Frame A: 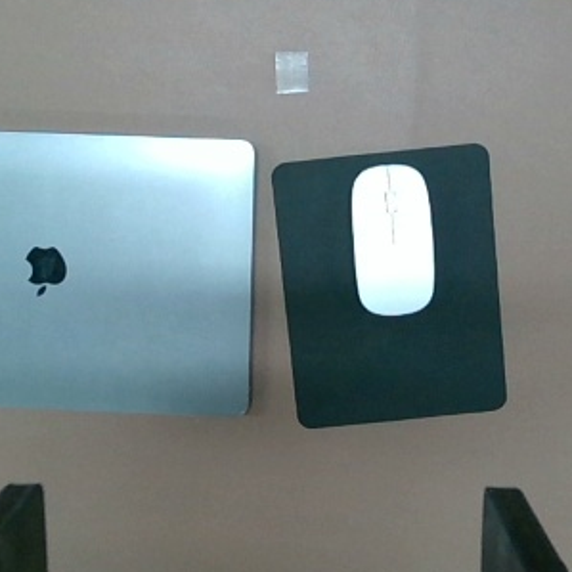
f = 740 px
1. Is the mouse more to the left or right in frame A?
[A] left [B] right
B
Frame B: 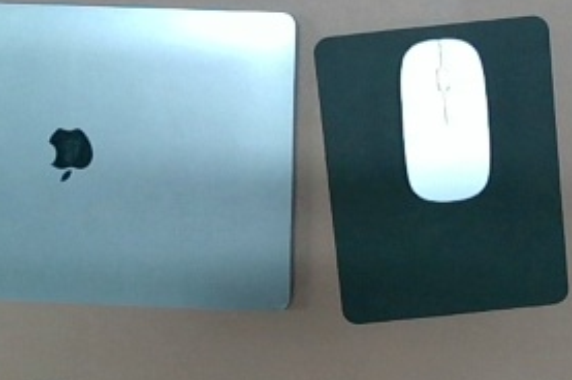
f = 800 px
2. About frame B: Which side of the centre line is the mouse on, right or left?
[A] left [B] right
B
